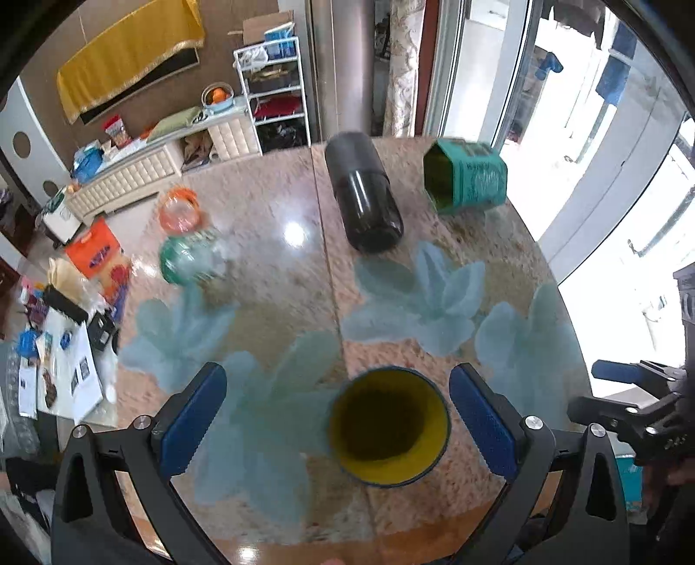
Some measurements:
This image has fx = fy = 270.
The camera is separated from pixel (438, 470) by 0.221 meters.
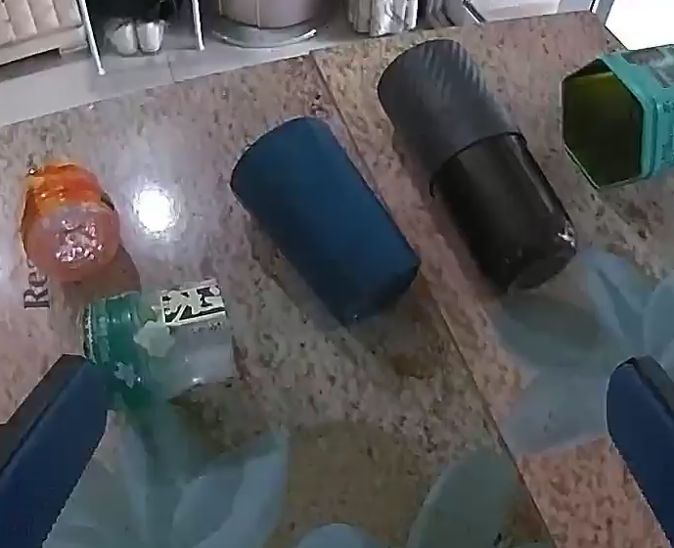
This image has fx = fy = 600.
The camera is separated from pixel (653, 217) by 0.446 meters.
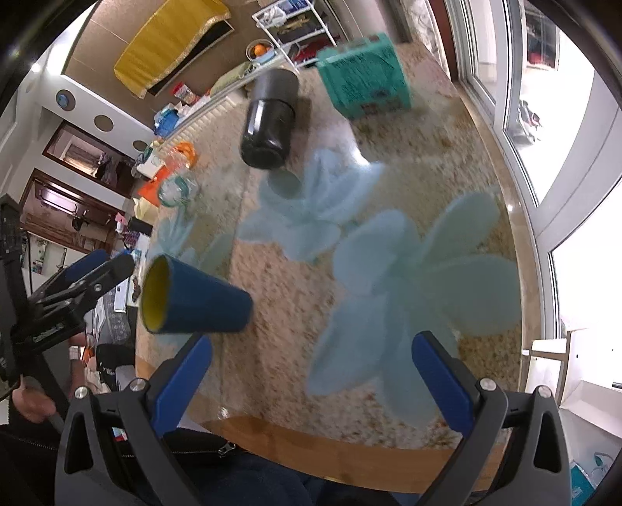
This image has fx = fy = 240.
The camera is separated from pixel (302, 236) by 0.258 meters.
